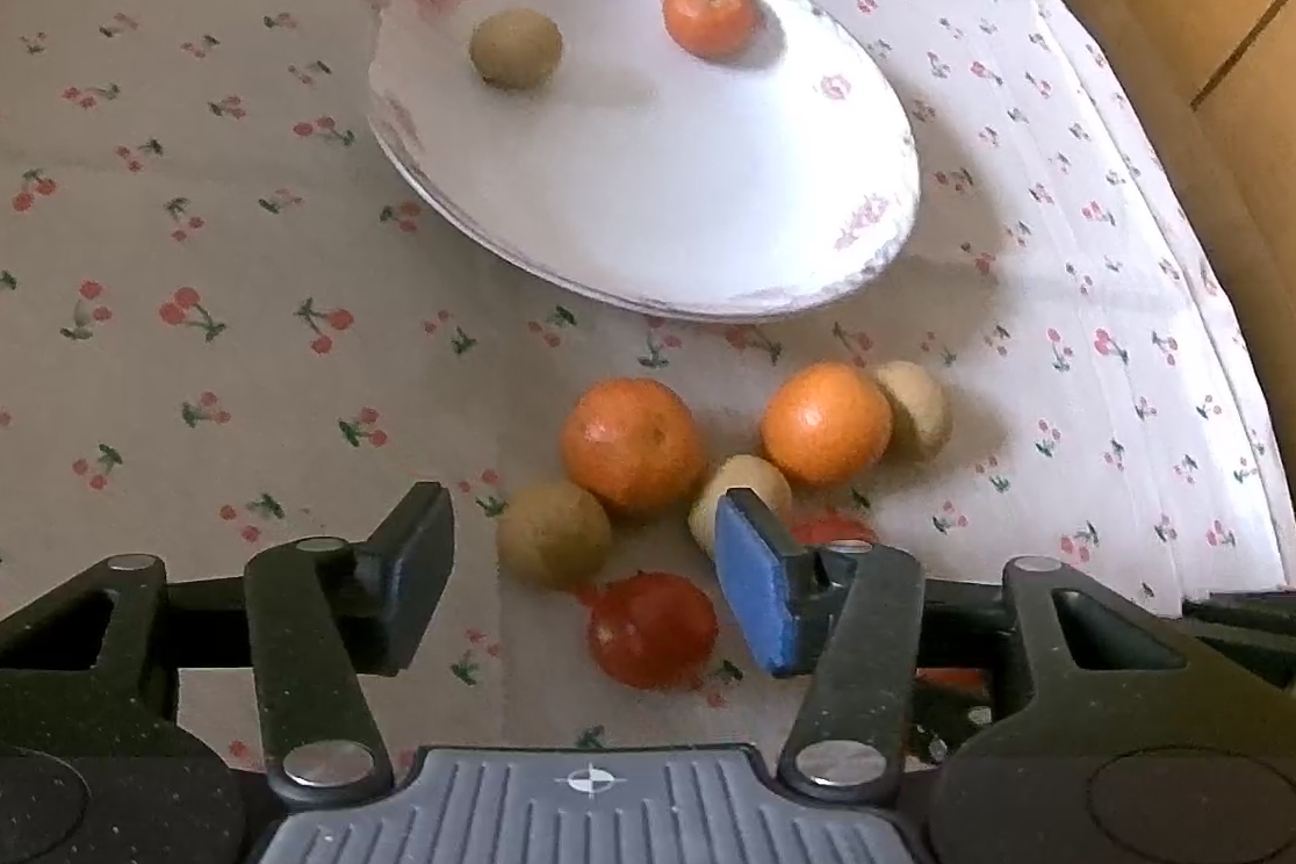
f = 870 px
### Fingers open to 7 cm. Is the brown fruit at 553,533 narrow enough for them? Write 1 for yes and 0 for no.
1

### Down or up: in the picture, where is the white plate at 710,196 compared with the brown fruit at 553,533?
up

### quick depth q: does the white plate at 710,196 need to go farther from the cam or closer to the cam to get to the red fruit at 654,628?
closer

